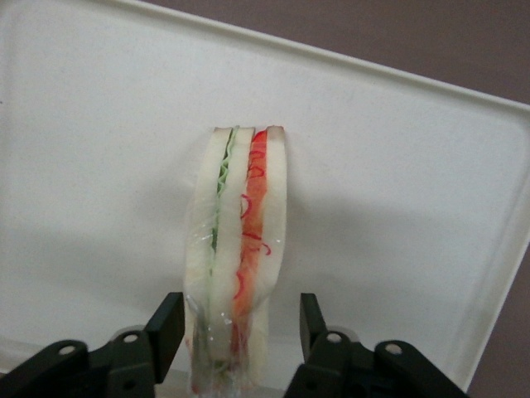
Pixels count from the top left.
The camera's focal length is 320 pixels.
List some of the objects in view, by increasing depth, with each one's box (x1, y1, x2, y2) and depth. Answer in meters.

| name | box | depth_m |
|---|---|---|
| wrapped sandwich | [185, 126, 287, 397] | 0.150 |
| white plastic tray | [0, 0, 530, 389] | 0.228 |

